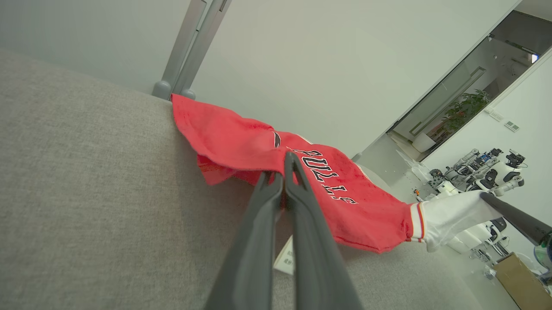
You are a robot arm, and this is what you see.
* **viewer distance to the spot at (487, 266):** 191.2 cm
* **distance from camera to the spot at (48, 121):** 16.5 cm
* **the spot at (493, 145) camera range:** 296.5 cm
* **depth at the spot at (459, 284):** 38.5 cm
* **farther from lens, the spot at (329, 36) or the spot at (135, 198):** the spot at (329, 36)
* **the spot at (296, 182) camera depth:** 8.9 cm
